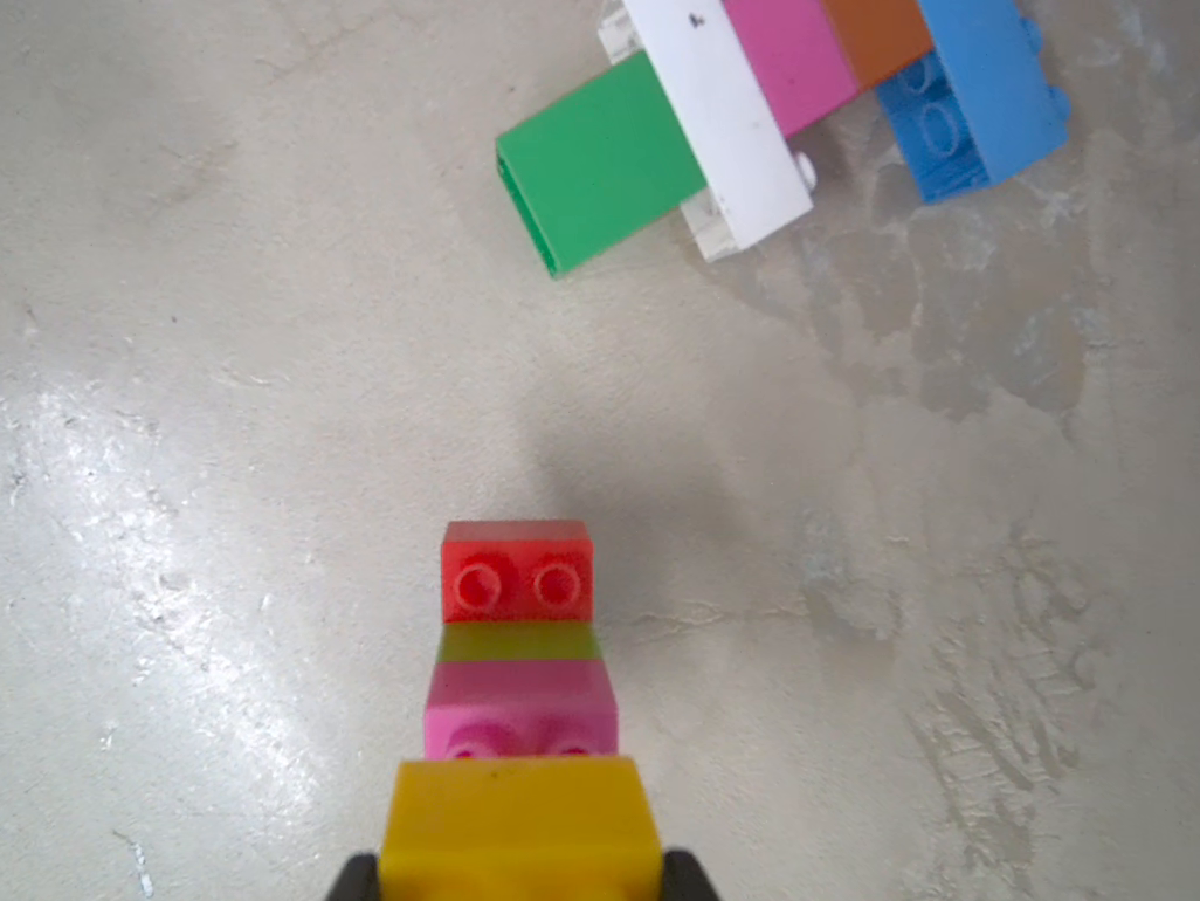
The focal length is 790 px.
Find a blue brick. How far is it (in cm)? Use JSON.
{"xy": [1001, 95], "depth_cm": 18.2}
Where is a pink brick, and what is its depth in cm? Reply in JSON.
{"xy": [784, 26], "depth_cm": 17.8}
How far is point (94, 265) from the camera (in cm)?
21.3
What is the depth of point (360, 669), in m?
0.23
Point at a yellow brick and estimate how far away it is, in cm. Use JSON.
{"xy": [518, 845], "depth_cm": 8.5}
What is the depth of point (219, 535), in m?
0.22
